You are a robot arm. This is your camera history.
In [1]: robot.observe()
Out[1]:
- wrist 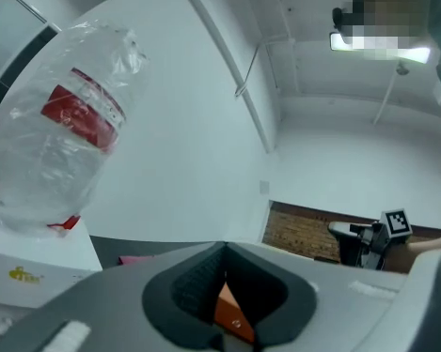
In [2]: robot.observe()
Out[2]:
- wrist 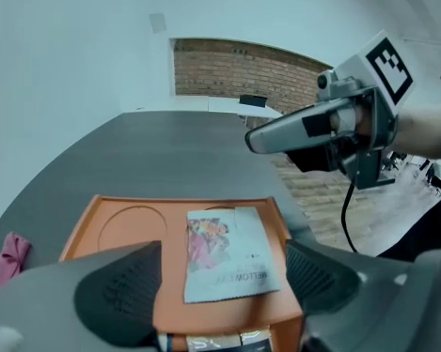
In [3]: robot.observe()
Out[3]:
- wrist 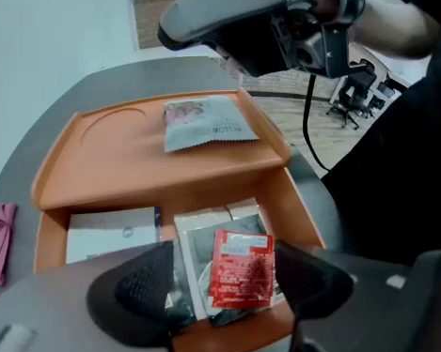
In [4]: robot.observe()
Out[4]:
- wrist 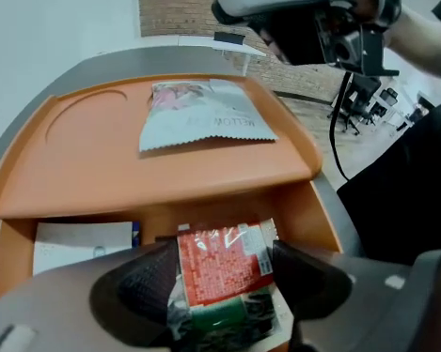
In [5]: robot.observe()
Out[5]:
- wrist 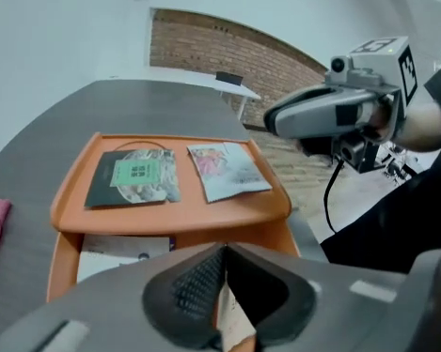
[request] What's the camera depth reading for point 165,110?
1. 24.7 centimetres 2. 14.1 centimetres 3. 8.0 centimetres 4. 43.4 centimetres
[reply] 4
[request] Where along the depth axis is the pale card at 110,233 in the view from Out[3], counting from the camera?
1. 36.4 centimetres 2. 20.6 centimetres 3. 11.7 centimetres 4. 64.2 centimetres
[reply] 3
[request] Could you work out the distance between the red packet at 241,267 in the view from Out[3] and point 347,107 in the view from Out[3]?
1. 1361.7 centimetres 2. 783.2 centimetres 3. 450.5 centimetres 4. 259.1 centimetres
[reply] 4
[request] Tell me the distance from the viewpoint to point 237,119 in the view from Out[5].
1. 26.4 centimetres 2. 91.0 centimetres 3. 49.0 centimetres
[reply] 3
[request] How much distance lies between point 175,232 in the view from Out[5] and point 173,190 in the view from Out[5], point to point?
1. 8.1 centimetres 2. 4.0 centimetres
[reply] 2
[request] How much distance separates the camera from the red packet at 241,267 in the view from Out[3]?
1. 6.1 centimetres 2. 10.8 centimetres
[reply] 2
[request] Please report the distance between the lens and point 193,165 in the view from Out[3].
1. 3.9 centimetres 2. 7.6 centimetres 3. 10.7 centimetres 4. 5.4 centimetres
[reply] 3
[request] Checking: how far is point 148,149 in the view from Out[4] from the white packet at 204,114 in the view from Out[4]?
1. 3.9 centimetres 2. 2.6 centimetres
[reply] 1
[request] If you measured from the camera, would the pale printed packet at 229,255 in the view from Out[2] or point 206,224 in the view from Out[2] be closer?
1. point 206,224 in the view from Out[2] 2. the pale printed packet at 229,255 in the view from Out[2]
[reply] 2
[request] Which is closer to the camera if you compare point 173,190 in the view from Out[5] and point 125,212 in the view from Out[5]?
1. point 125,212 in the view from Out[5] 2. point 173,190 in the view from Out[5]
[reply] 1
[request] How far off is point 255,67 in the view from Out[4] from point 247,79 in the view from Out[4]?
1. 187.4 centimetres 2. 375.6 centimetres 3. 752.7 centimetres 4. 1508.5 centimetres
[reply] 1
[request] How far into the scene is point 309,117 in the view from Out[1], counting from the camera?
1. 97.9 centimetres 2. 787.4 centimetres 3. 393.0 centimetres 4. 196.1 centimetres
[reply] 4
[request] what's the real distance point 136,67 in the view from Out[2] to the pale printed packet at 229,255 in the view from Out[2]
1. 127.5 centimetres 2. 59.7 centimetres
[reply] 1
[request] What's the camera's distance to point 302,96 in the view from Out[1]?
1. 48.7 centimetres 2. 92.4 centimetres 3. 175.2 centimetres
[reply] 3
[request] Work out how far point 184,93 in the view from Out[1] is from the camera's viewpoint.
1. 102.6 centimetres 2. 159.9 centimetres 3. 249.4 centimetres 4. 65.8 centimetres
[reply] 4
